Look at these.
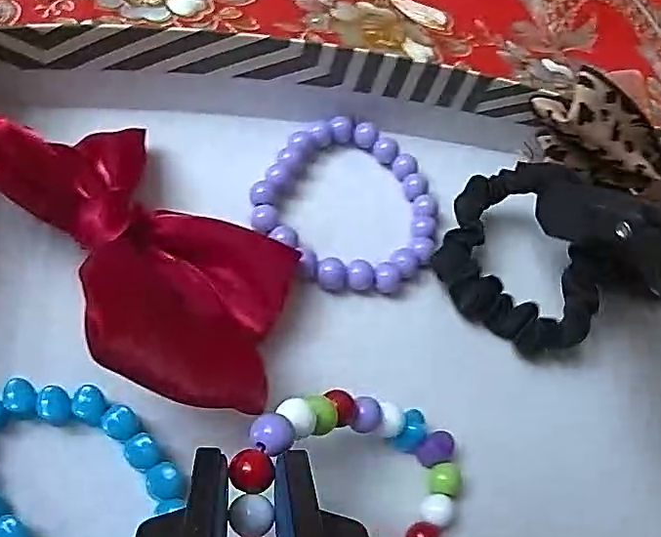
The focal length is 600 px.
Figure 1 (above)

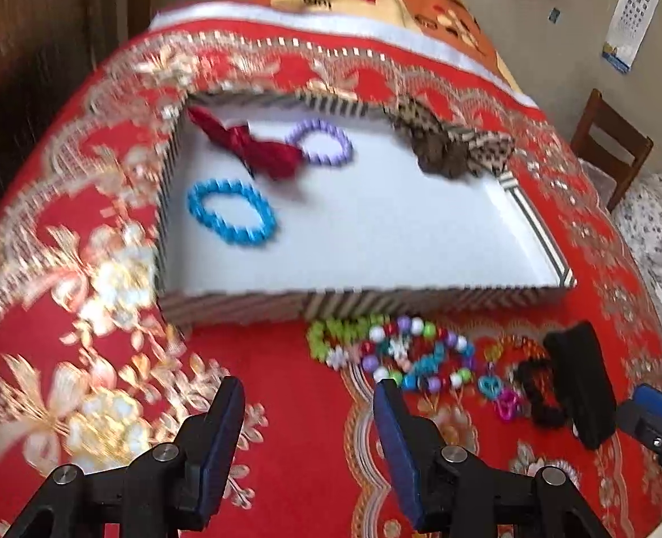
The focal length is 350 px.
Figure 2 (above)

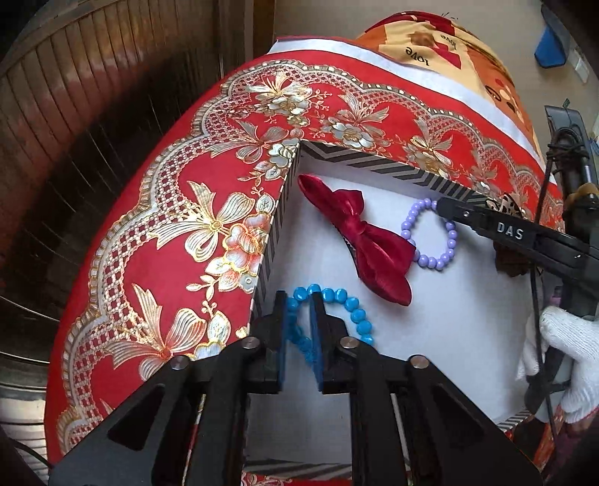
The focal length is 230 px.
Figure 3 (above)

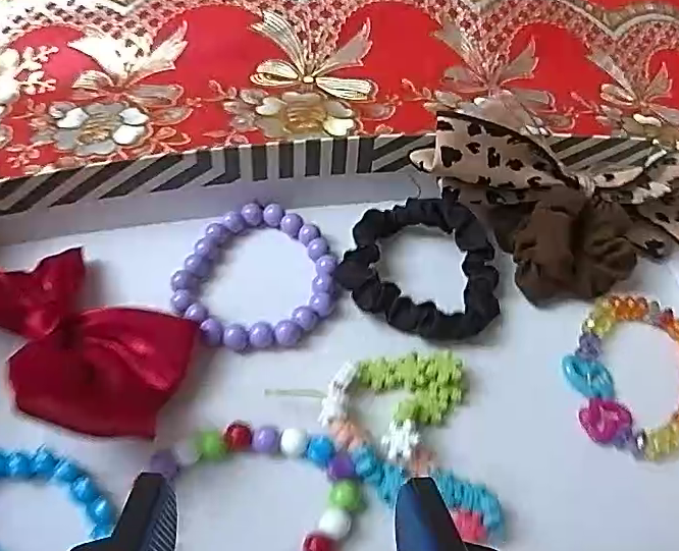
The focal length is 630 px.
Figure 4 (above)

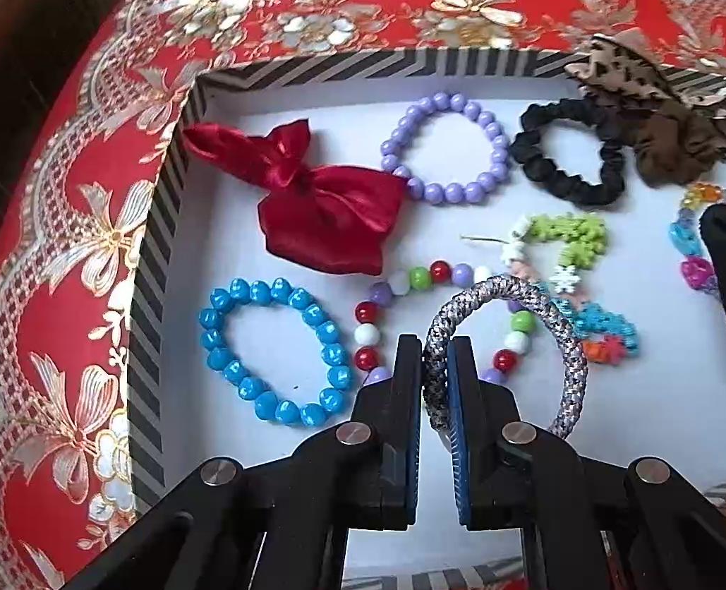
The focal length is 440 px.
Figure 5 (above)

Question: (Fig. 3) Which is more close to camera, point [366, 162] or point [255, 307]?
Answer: Point [255, 307] is closer.

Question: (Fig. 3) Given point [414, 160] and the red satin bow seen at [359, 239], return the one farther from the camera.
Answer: Looks like point [414, 160].

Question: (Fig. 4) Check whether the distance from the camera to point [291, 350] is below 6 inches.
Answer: Nope

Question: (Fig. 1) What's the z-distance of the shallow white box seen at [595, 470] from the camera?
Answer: Roughly 7.2 inches.

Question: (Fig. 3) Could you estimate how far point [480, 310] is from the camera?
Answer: I'd say 6.2 inches.

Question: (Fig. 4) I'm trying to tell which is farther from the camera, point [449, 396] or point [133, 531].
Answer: Point [449, 396], I'd say.

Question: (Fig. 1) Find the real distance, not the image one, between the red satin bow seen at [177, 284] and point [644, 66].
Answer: Around 13.7 inches, point to point.

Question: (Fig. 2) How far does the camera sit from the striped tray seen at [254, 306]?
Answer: It's 7.1 inches away.

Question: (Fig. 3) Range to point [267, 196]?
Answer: Close to 7.5 inches.

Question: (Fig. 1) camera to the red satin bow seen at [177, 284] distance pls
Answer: The red satin bow seen at [177, 284] sits about 5.6 inches away.

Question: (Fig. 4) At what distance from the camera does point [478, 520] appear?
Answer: Somewhere near 7.2 inches.

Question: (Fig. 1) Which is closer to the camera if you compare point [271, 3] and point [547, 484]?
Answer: point [547, 484]

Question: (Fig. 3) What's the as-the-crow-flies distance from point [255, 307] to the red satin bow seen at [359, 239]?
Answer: Around 2.9 inches, point to point.

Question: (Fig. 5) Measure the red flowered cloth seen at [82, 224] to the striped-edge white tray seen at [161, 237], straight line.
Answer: Straight line: 3.5 inches.

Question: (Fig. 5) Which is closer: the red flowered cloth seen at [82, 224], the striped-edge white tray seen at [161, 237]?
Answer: The nearer one is the striped-edge white tray.

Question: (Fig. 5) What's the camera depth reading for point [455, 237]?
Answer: The depth is 7.4 inches.

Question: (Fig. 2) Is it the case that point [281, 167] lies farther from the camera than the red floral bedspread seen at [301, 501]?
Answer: Yep

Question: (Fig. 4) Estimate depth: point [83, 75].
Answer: About 13.0 inches from the camera.

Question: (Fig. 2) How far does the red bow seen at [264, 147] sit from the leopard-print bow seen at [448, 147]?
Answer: It comes to 8.0 inches.

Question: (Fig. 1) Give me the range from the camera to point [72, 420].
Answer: That's 5.5 inches.

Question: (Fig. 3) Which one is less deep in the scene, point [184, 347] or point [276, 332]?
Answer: Point [276, 332] is nearer.

